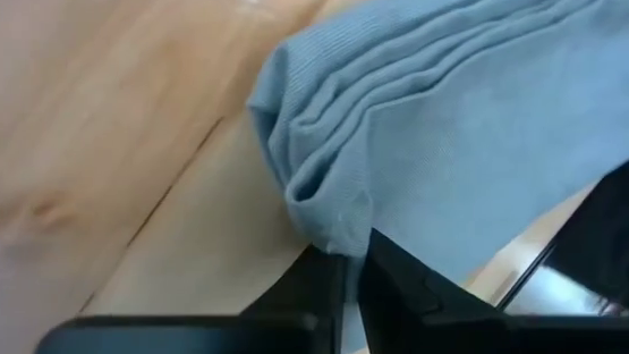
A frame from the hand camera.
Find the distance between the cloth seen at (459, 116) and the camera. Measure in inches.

5.1 inches

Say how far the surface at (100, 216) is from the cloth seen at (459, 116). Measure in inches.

4.5 inches

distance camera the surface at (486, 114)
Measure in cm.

13.5 centimeters

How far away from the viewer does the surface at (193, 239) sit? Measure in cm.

7.9 centimeters

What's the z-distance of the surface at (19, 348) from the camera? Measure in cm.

6.9 centimeters

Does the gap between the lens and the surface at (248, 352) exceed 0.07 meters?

no

